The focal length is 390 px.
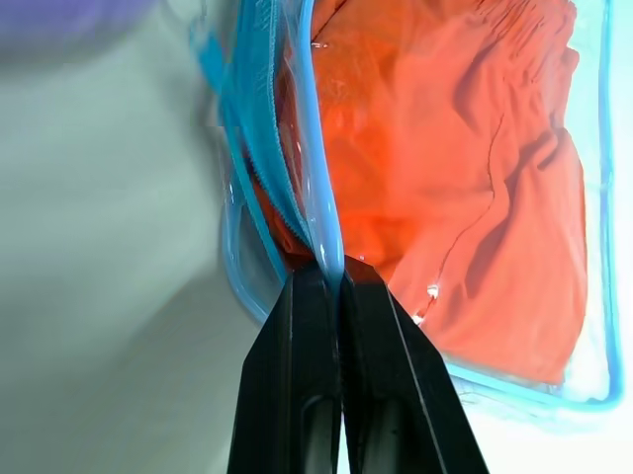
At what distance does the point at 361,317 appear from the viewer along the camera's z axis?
0.223 ft

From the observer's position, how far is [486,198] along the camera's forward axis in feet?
0.501

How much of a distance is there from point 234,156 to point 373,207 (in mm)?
44

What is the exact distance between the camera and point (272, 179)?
94 mm

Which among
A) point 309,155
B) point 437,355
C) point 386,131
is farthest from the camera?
point 386,131

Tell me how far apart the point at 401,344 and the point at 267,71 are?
0.071 meters

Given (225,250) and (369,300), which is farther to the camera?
(225,250)

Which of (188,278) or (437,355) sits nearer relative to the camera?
(437,355)

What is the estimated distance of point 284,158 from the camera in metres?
0.095

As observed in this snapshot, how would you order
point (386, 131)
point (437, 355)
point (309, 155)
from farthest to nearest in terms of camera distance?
point (386, 131) > point (309, 155) > point (437, 355)

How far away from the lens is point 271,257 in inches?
3.95

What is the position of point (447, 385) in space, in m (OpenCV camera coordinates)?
(0.022, 0.023, 0.060)

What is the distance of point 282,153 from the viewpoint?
0.311 feet

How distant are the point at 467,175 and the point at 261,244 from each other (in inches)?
3.51

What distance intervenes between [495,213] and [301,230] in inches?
3.92

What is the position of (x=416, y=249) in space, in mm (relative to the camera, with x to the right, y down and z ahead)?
(35, 4, 125)

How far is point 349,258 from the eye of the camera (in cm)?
8.8

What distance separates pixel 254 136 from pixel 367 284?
0.154 ft

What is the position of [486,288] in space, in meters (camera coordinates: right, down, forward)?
(0.066, 0.020, 0.145)

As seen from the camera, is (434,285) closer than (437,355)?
No

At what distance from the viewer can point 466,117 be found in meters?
0.157

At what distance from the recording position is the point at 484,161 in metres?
0.157

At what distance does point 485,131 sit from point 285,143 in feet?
0.338
